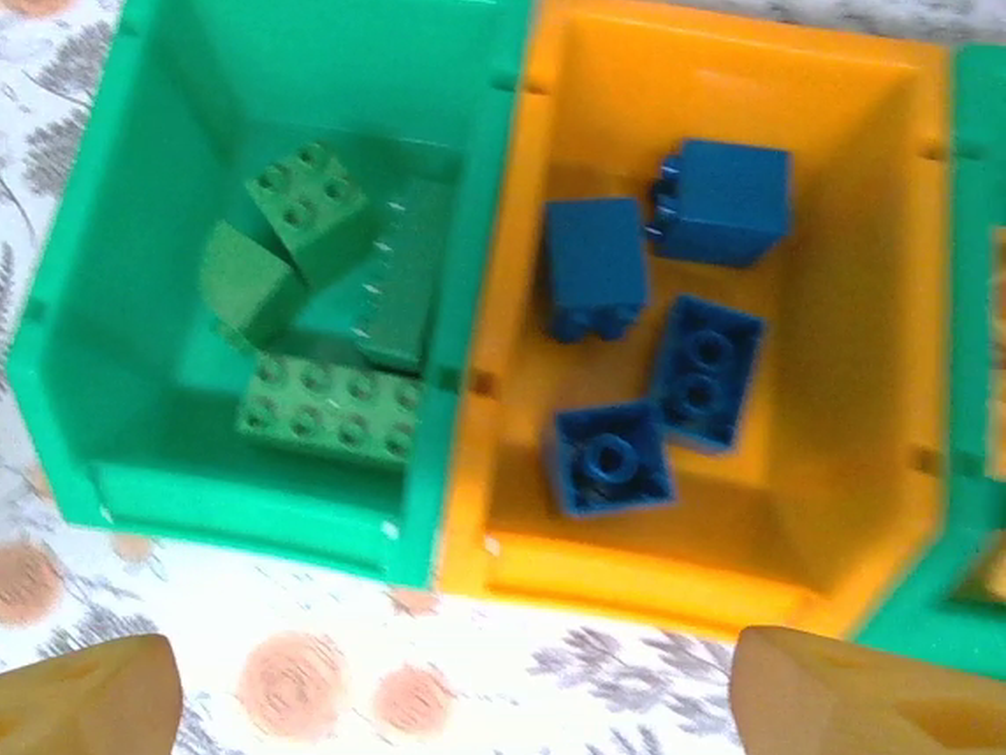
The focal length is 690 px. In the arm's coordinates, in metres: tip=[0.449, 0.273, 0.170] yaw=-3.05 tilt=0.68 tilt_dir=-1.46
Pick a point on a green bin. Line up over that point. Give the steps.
Green bin: pixel (65, 352)
Spot straight below the gripper: (459, 611)
Error right in the picture ~ -0.107 m
Error up in the picture ~ 0.074 m
Picture right, in the arm's axes = (cos(yaw), sin(yaw)) = (cos(-3.05), sin(-3.05)) = (-0.996, -0.091)
Picture up, in the arm's axes = (-sin(yaw), cos(yaw)) = (0.091, -0.996)
Move = error right * picture right + error up * picture up = -0.107 * (-0.996, -0.091) + 0.074 * (0.091, -0.996) = (0.113, -0.064) m
Goal = tip + move = (0.449, 0.273) + (0.113, -0.064) = (0.562, 0.209) m
Length of the move = sqrt(0.113**2 + (-0.064)**2) = 0.130 m
Lined up already (within 0.02 m)? 0.130 >= 0.02, so no
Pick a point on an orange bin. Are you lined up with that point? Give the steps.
Orange bin: pixel (637, 590)
Spot straight below the gripper: (459, 611)
Error right in the picture ~ 0.054 m
Error up in the picture ~ 0.007 m
Picture right, in the arm's axes = (cos(yaw), sin(yaw)) = (cos(-3.05), sin(-3.05)) = (-0.996, -0.091)
Picture up, in the arm's axes = (-sin(yaw), cos(yaw)) = (0.091, -0.996)
Move = error right * picture right + error up * picture up = 0.054 * (-0.996, -0.091) + 0.007 * (0.091, -0.996) = (-0.053, -0.012) m
Goal = tip + move = (0.449, 0.273) + (-0.053, -0.012) = (0.396, 0.261) m
Length of the move = sqrt((-0.053)**2 + (-0.012)**2) = 0.054 m
Lined up (within 0.02 m)? 0.054 >= 0.02, so no
